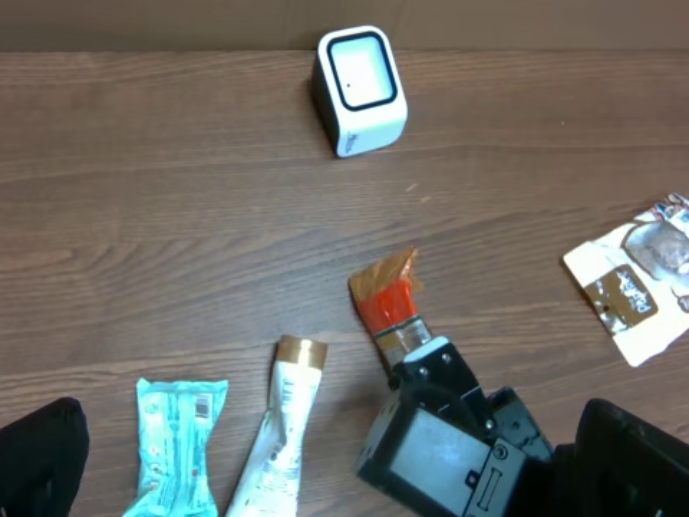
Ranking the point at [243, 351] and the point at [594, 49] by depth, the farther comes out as the point at [594, 49].
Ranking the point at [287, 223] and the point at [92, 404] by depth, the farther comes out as the point at [287, 223].
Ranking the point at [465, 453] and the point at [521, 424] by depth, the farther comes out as the point at [521, 424].
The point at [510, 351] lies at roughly 550 mm from the camera.
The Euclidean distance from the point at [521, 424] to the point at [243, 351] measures 274 mm.
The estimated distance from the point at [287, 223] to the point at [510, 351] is 299 mm.
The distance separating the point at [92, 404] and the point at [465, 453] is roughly 366 mm.
